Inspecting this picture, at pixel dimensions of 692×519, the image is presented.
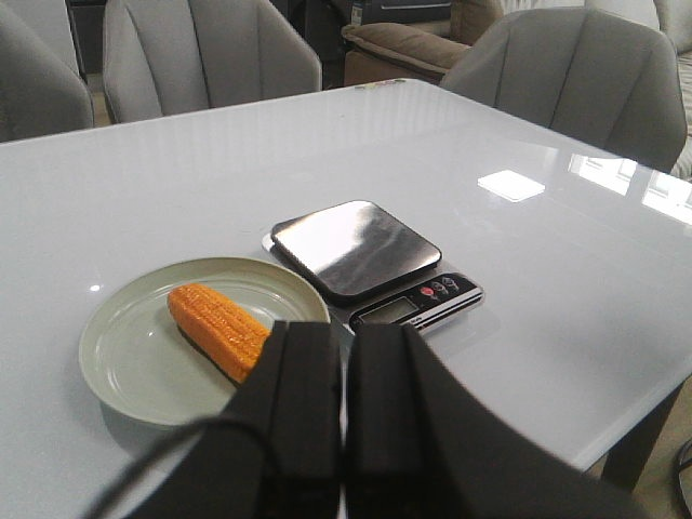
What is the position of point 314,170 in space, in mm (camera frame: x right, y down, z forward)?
(-48, -95, 769)

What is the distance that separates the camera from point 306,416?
0.267 ft

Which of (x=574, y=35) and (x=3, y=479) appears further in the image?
(x=574, y=35)

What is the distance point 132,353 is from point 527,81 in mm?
984

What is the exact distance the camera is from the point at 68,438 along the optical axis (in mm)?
375

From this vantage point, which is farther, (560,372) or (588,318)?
(588,318)

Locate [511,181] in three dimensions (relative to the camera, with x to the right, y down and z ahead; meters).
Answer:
(0.241, -0.079, 0.777)

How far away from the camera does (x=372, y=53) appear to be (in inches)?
74.86

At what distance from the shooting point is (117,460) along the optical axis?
364 mm

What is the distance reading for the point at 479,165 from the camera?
0.813 meters

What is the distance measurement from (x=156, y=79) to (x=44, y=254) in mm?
680

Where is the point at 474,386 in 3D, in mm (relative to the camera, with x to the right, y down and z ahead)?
(106, 126, 442)

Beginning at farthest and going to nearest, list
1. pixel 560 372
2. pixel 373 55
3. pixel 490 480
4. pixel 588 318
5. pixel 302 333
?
pixel 373 55 > pixel 588 318 > pixel 560 372 > pixel 302 333 > pixel 490 480

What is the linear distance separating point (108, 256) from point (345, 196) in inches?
11.68

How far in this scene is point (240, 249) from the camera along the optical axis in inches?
23.12

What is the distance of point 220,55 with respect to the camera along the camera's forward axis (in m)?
1.215

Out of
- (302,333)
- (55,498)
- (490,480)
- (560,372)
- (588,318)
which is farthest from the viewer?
(588,318)

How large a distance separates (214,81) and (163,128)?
1.333 ft

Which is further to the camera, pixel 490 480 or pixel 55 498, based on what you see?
pixel 55 498

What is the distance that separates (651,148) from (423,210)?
605 mm

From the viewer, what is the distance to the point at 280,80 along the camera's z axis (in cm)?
123.8

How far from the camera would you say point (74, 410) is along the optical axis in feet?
1.295

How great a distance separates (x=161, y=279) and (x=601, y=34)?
970 millimetres
